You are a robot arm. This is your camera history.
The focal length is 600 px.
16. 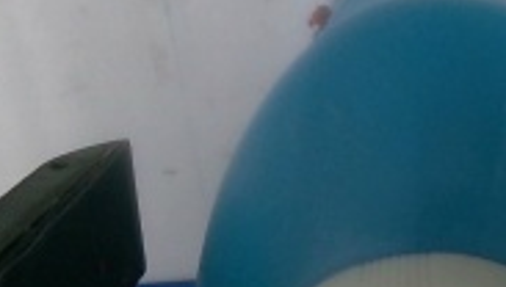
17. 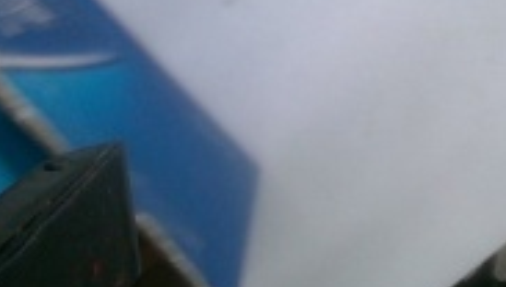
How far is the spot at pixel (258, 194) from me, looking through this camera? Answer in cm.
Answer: 36.7 centimeters.
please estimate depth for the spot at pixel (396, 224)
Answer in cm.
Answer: 37.3 centimeters.
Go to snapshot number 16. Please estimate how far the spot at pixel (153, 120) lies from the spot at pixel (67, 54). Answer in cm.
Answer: 4.1 centimeters.
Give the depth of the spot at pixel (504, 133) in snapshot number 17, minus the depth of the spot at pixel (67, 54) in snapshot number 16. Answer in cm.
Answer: 10.7 centimeters.
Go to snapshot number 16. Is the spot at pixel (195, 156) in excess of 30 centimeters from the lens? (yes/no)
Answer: No.
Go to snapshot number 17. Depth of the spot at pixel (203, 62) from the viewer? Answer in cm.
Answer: 34.7 centimeters.
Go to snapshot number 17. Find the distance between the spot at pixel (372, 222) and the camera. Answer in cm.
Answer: 37.2 centimeters.
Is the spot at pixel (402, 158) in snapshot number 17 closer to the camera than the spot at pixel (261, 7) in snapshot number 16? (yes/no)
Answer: No.
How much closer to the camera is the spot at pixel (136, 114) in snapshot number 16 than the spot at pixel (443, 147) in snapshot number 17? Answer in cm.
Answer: 10.6 centimeters.
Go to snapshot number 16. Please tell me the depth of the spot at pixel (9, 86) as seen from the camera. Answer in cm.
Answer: 25.8 centimeters.
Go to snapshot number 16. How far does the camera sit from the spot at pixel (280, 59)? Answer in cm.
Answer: 23.5 centimeters.
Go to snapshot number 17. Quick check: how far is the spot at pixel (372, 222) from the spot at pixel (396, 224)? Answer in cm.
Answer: 1.6 centimeters.
